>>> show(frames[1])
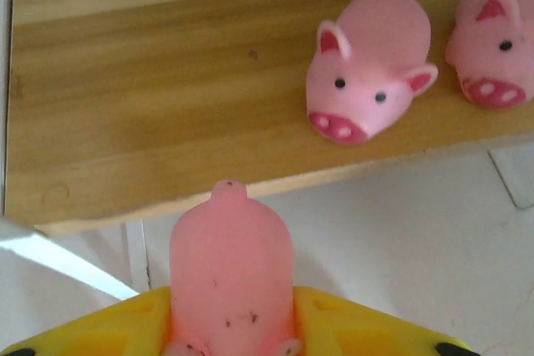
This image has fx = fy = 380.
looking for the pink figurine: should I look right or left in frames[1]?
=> Right.
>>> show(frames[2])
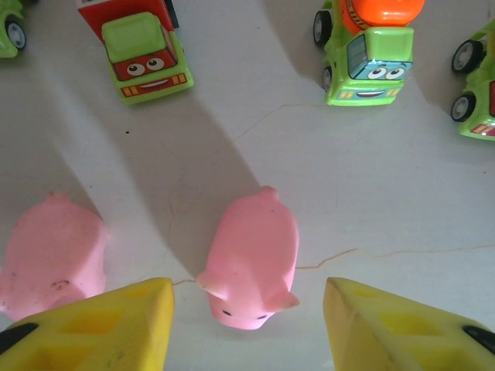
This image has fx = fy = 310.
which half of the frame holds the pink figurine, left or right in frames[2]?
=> Left.
